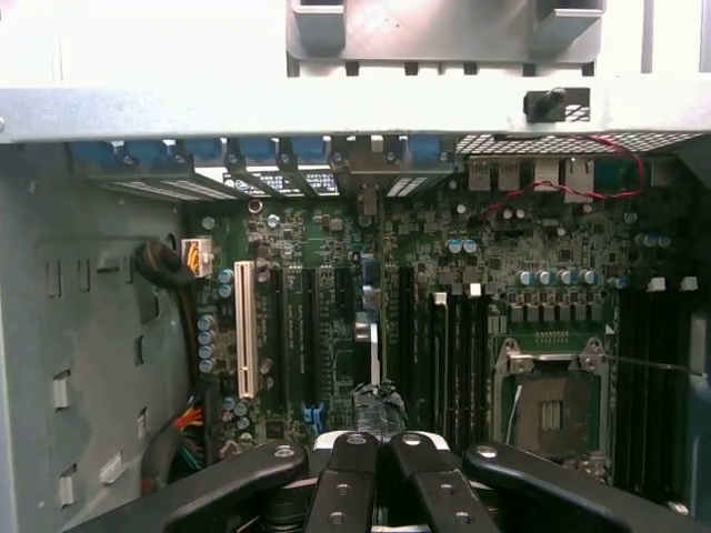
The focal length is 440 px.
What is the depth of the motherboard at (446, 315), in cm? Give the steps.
Actual size ≈ 31.4 cm
Endpoints: (197, 301), (677, 329)
Size in the image = √((677 - 197)² + (329 - 301)²) = 481 px
Distance = focal length × actual size / size in the image = 440 × 31.4 / 481 = 28.7 cm
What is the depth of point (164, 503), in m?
0.080
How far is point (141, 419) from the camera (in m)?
0.228
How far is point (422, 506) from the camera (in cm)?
8.0
